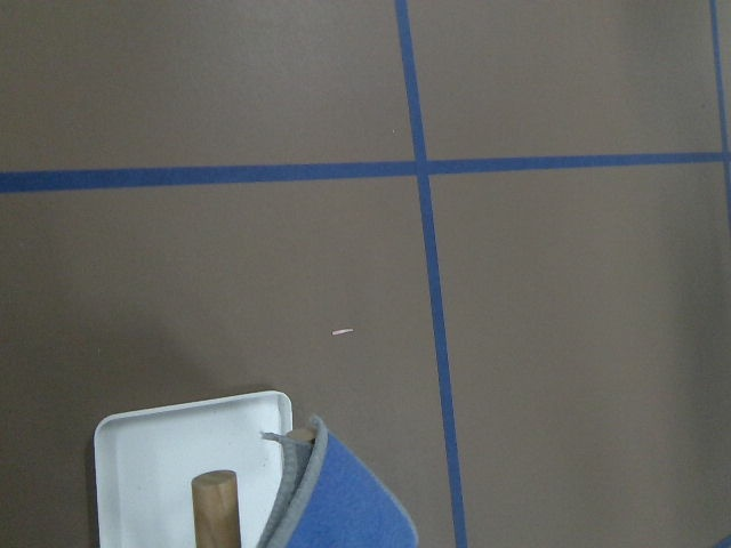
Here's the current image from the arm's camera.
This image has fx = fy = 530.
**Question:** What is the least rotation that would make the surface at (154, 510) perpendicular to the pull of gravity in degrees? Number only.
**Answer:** 2

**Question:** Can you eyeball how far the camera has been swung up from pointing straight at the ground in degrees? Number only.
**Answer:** 28

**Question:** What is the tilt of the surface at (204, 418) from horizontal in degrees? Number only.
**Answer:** 0

